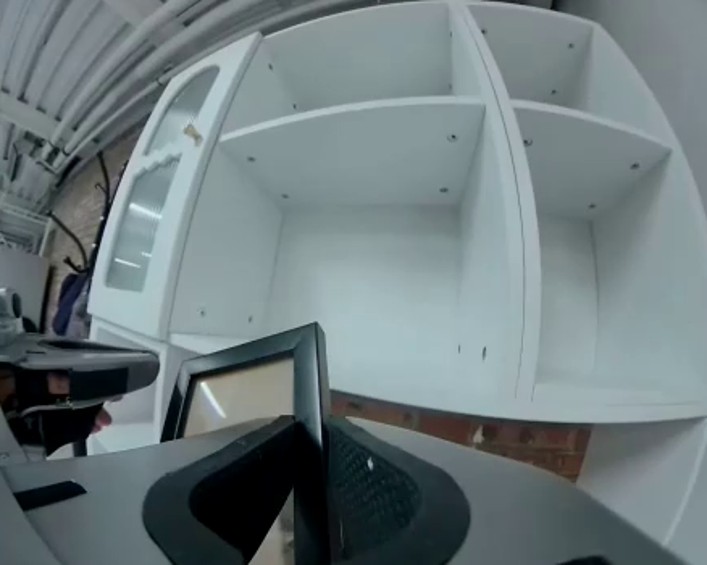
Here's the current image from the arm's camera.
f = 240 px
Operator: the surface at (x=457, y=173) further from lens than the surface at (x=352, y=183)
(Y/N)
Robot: N
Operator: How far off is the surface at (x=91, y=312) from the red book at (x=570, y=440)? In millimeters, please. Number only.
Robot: No red book in view
